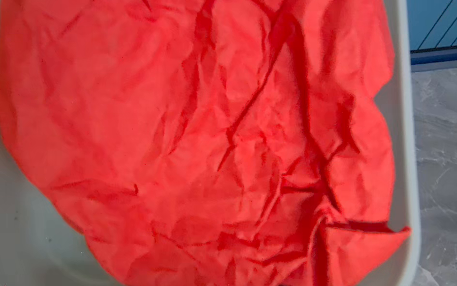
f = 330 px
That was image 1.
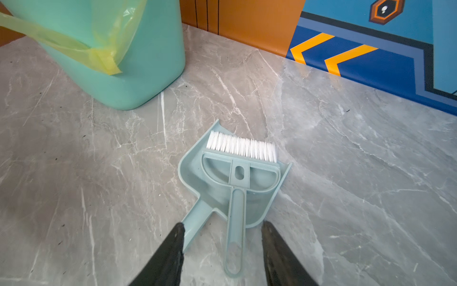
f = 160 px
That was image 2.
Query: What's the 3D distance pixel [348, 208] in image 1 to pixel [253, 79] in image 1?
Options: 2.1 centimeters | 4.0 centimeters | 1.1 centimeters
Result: 4.0 centimeters
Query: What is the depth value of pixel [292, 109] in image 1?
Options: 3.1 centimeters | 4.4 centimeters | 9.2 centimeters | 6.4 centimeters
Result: 9.2 centimeters
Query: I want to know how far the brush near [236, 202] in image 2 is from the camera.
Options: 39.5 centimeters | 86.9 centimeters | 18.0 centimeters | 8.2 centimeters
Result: 18.0 centimeters
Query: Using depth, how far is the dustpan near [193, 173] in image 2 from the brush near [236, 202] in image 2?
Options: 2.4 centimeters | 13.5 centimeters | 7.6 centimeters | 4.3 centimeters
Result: 7.6 centimeters
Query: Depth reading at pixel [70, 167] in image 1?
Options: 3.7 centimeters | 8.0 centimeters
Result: 8.0 centimeters
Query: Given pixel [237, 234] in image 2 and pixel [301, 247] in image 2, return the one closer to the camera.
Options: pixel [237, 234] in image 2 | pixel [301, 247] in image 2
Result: pixel [237, 234] in image 2
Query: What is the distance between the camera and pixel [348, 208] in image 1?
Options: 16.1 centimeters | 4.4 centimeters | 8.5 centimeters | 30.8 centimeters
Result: 8.5 centimeters
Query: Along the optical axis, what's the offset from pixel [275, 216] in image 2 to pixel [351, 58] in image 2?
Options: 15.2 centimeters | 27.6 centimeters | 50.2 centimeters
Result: 15.2 centimeters
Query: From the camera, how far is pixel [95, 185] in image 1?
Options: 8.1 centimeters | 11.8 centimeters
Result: 8.1 centimeters
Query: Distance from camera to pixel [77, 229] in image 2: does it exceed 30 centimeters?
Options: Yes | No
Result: No
